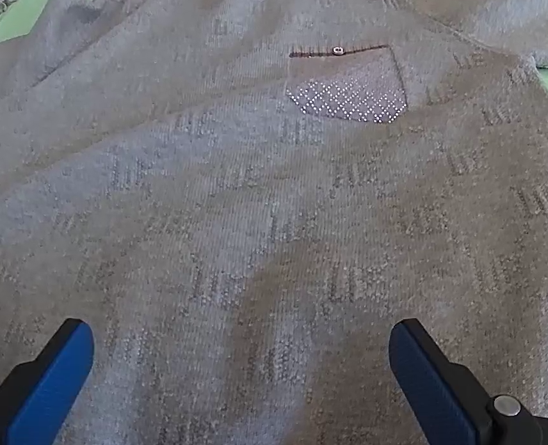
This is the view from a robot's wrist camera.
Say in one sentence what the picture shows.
The picture shows a grey-brown knitted garment with a studded, pocket-like patch, seen from above between two gripper fingers.

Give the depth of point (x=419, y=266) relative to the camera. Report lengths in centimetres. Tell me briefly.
Roughly 15.7 centimetres.

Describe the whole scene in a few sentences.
A grey-brown knitted garment with a textured pattern fills nearly the whole view, with a small pocket-like patch decorated with shiny dots near the top. Two blue and black gripper fingers reach in from the bottom corners. Small areas of a green surface show at the upper edges.

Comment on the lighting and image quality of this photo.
The lighting is soft and somewhat dim, and the image is slightly grainy but clear enough to show the knit texture.

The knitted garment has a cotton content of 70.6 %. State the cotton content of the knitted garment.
The cotton content of the knitted garment is 70.6 %.

